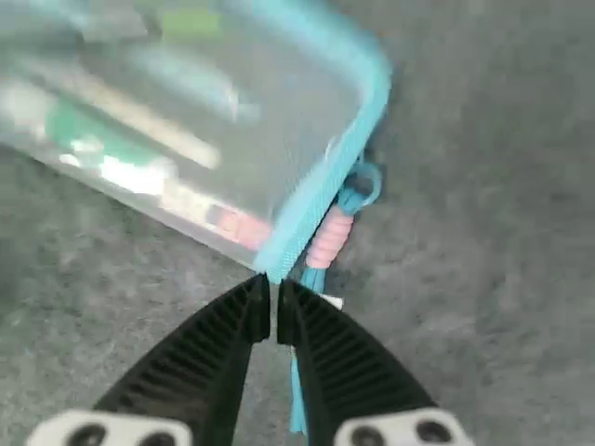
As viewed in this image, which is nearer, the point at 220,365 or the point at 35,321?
the point at 220,365

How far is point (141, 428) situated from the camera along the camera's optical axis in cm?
7.2

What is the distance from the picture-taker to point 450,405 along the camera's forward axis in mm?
249

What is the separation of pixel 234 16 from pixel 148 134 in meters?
0.072

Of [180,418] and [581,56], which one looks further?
[581,56]

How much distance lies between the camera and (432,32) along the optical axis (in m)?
0.215

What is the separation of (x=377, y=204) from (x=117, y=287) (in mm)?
145

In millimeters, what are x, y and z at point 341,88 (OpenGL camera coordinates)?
(18, 69, -213)

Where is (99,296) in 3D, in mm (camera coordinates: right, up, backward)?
(-110, -39, -224)

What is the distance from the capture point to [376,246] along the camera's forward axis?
0.749 feet

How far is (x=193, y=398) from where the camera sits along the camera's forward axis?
83mm

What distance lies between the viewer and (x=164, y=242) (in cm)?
22.0

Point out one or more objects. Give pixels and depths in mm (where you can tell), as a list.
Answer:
- blue cord (358, 186)
- pouch (372, 84): 210 mm

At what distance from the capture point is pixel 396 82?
0.710 feet

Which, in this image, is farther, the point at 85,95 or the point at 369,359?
the point at 85,95

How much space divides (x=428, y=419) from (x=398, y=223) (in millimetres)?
157

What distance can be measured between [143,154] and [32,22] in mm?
80

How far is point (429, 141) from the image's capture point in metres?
0.221
